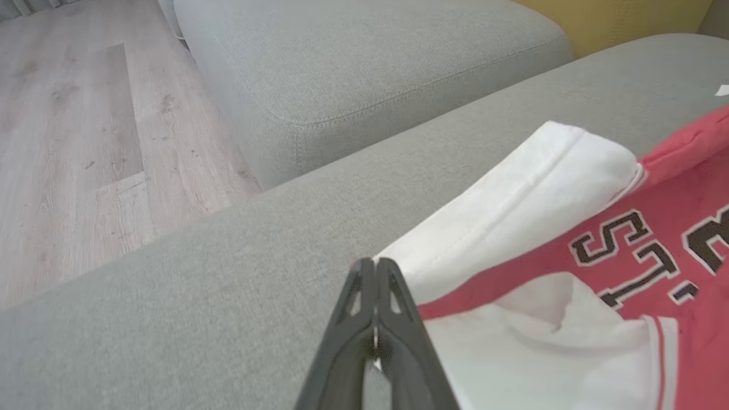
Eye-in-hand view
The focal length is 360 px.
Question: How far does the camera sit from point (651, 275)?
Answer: 20.1 cm

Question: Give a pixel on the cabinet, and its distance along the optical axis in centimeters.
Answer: I can't find the cabinet in this picture.

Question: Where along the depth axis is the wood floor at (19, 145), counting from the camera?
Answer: 121.3 cm

